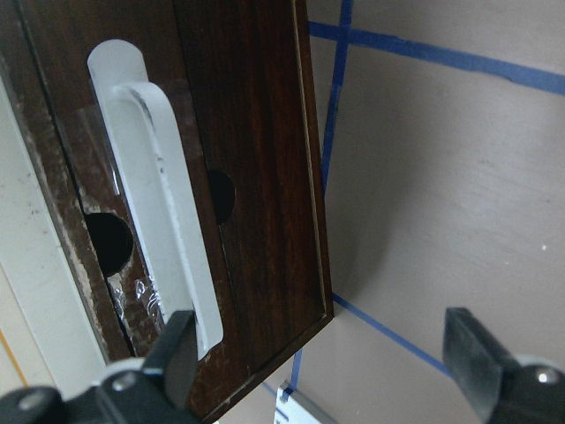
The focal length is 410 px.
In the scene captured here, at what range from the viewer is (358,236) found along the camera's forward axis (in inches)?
13.89

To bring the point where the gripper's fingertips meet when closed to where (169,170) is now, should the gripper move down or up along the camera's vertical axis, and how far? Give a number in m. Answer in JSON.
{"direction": "up", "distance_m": 0.059}

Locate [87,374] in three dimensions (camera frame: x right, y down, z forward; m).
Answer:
(-0.114, 0.093, 0.234)

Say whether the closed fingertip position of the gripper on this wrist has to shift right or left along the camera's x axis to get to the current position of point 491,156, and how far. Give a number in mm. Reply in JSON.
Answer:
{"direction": "right", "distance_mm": 113}

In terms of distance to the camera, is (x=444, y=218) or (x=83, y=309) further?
(x=444, y=218)

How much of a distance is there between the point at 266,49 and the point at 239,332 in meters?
0.207

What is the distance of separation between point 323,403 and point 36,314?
37.6cm

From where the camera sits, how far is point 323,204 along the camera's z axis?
1.177 ft

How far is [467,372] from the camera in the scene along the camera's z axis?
4.89 inches

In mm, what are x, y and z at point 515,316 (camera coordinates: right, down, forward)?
(155, 73, 284)

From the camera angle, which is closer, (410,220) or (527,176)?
(527,176)

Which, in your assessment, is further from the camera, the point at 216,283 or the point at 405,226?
the point at 405,226

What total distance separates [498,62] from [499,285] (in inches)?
5.77

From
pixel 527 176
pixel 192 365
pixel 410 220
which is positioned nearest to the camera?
pixel 192 365

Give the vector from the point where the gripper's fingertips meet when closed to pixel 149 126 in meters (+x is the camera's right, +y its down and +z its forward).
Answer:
(-0.077, -0.078, 0.035)

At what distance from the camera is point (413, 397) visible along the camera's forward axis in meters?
0.384

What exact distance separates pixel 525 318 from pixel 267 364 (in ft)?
0.648

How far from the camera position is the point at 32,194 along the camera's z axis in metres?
0.197

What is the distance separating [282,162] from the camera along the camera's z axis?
1.027 ft

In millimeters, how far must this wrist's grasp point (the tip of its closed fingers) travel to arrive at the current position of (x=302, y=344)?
232

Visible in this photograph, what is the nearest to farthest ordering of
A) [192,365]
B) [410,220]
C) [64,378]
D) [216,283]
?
[192,365], [64,378], [216,283], [410,220]

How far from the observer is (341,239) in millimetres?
369

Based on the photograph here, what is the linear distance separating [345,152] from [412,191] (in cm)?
6.2

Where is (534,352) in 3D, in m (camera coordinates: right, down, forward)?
(0.169, 0.098, 0.284)

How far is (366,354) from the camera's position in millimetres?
405

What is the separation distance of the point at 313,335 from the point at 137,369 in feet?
0.964

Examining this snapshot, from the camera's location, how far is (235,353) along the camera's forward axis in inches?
12.41
